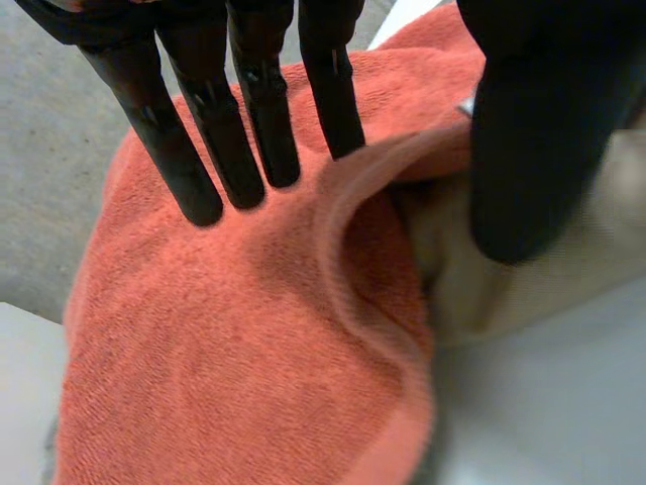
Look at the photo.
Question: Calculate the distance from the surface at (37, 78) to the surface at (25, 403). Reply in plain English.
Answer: Just about 32.8 cm.

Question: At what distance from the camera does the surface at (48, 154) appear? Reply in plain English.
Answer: Estimated at 43.1 cm.

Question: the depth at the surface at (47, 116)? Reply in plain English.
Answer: About 42.6 cm.

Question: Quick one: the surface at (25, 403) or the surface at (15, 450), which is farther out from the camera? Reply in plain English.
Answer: The surface at (25, 403), I'd say.

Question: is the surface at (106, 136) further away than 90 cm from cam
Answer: No.

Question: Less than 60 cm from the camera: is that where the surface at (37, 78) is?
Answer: Yes.

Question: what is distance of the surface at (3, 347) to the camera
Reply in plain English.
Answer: Depth: 37.0 cm.

